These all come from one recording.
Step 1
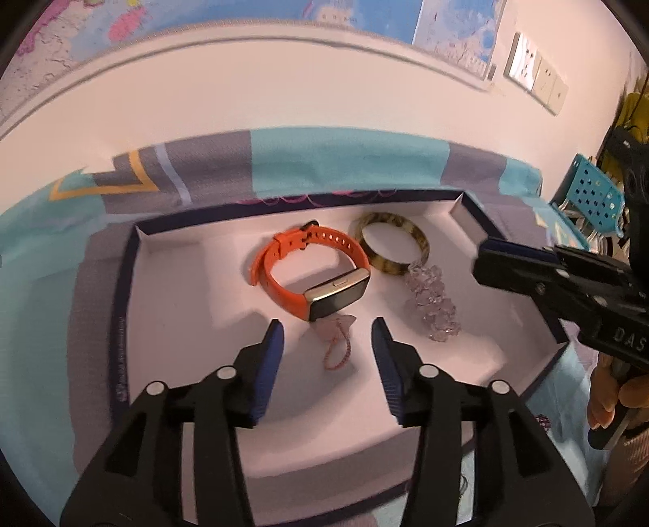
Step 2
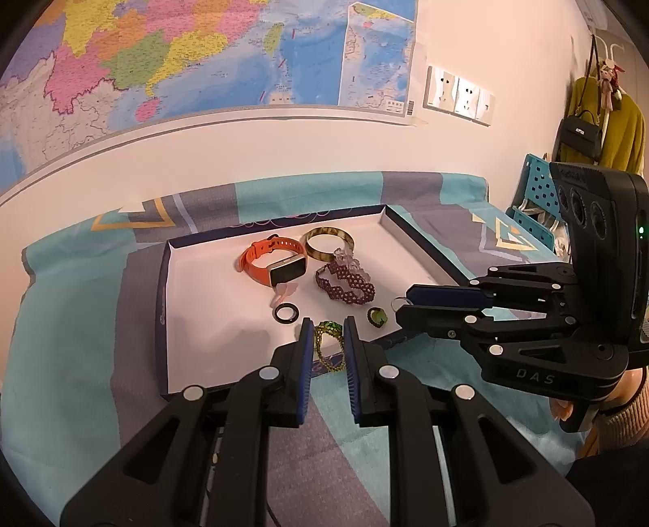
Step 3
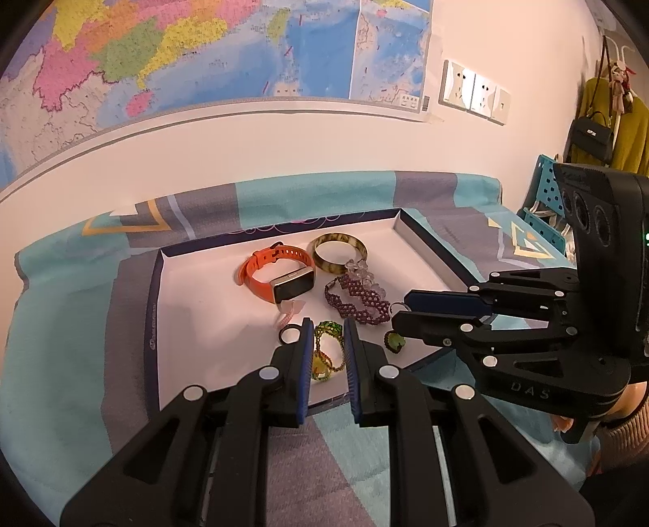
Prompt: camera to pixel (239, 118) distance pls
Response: About 260 mm.

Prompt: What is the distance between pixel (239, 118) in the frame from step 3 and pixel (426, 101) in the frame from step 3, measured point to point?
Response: About 302 mm.

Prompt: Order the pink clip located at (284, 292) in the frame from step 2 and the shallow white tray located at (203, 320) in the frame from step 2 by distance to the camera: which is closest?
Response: The shallow white tray.

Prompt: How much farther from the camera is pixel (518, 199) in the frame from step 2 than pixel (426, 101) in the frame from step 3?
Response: 394 mm.

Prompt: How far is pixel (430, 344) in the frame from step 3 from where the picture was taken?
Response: About 130 mm.

